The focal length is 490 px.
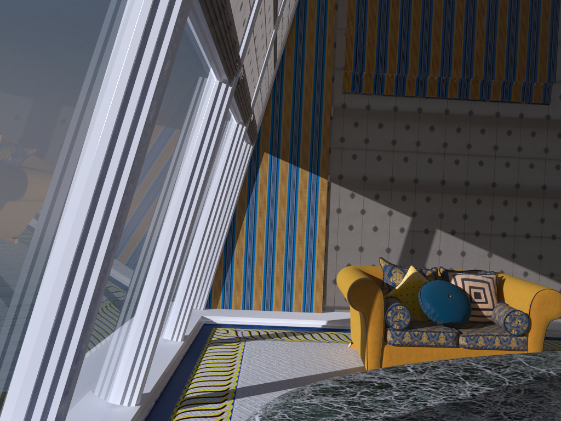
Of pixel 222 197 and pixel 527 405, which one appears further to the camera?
pixel 222 197

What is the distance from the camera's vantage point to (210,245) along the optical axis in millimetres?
4624

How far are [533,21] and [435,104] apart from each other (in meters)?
1.56

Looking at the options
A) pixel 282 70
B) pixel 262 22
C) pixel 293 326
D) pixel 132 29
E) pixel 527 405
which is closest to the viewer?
pixel 527 405

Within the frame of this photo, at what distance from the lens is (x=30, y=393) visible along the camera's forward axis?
156 centimetres

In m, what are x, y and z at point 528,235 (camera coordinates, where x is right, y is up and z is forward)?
(3.07, -0.25, 6.27)

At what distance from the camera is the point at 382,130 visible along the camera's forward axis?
6.18 m

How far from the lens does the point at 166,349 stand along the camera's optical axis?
4325 mm

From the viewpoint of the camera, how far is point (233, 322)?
18.7 feet

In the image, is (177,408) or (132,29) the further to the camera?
(132,29)

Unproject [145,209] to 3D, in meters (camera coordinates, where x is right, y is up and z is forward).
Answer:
(-6.48, 0.27, 21.63)

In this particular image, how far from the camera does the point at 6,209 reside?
19840mm

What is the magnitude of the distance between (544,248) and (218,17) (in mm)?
5663

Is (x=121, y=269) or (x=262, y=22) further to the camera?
(x=121, y=269)

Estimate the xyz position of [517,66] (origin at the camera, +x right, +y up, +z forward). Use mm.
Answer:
(2836, 1868, 6072)

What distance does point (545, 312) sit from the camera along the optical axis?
4.07 meters

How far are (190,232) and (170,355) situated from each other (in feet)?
5.10

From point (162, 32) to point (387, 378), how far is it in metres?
1.25

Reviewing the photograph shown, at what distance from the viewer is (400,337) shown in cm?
405

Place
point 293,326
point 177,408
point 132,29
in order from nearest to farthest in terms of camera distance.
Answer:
point 177,408, point 132,29, point 293,326

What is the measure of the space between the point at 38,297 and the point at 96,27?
21.6m

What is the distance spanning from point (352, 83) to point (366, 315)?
3.21 meters

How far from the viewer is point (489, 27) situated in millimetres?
6051
